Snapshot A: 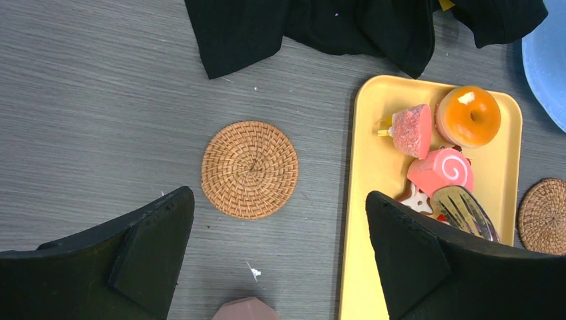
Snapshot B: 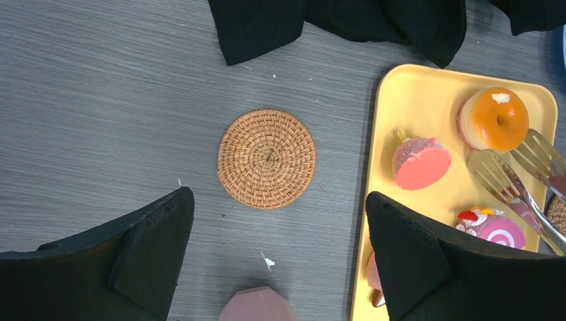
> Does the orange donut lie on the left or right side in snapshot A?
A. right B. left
A.
